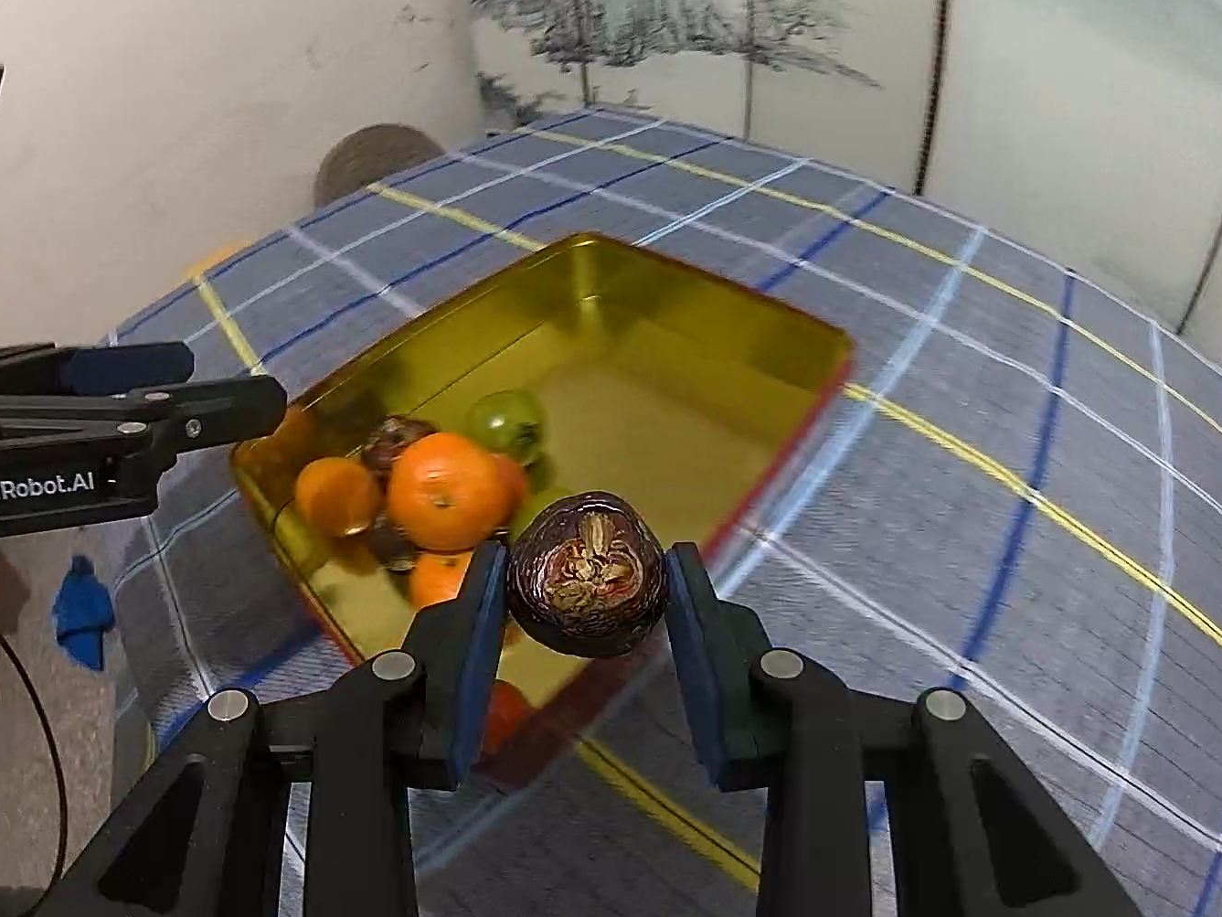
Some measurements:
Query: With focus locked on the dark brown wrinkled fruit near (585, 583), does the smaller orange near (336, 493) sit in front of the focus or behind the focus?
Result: behind the focus
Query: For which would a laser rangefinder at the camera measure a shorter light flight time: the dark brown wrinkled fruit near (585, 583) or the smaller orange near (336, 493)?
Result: the dark brown wrinkled fruit
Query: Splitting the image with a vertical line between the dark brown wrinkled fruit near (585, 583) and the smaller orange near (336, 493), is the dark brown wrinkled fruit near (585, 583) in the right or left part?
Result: right
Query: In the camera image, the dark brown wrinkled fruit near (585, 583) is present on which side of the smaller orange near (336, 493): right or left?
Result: right
